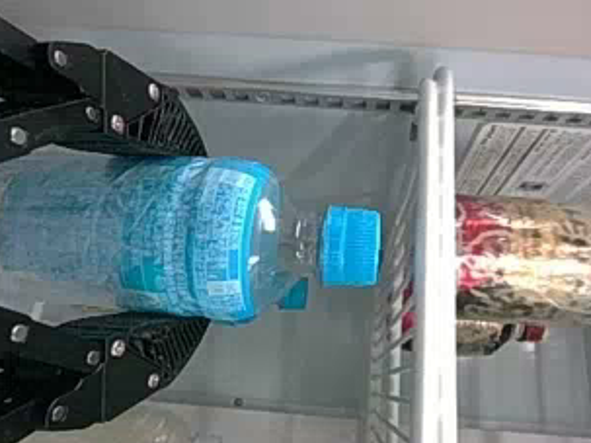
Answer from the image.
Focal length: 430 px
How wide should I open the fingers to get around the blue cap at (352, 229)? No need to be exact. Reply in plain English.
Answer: It measures about 1 inch.
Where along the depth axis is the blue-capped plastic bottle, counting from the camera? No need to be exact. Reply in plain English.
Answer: It's about 6 inches away.
